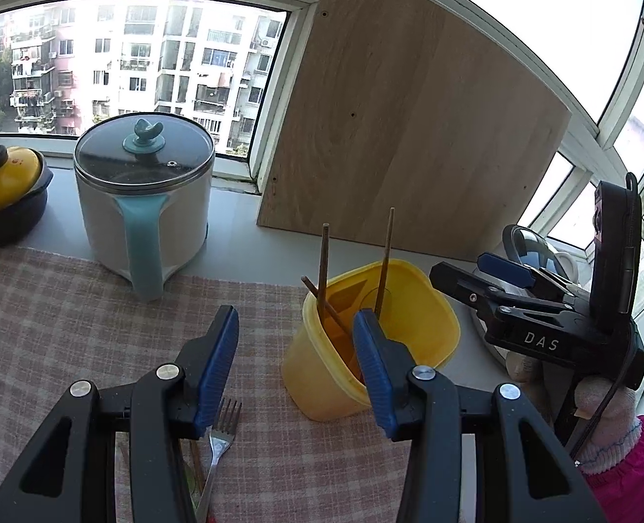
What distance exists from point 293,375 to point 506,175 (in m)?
0.519

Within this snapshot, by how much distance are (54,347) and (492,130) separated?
69.9 cm

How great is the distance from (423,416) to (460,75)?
0.466 meters

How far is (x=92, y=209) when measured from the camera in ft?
0.800

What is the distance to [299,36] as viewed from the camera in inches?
13.32

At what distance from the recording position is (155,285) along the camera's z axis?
0.273 meters

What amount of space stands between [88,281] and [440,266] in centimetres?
38.2

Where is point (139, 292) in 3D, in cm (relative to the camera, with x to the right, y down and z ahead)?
(-18.8, 3.6, 27.4)

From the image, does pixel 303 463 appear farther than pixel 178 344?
No

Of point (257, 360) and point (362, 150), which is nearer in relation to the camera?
point (257, 360)

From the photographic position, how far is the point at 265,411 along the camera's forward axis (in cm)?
29.3

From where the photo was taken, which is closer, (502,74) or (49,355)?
(49,355)

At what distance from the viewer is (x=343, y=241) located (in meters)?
0.525

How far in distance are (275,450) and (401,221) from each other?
16.19 inches

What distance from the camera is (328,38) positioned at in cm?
30.5

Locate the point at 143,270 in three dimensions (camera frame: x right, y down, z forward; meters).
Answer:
(-0.166, 0.011, 0.250)

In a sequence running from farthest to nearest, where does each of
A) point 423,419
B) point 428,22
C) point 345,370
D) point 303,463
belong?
1. point 428,22
2. point 303,463
3. point 345,370
4. point 423,419

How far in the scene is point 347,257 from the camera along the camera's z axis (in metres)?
0.500

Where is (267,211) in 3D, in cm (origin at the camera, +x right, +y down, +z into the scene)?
(-8.4, -7.8, 45.9)

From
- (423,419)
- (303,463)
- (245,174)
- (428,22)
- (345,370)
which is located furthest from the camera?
(245,174)

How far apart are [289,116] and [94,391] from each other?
0.383 metres

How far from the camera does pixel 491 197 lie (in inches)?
20.61

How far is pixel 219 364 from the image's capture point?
0.089m
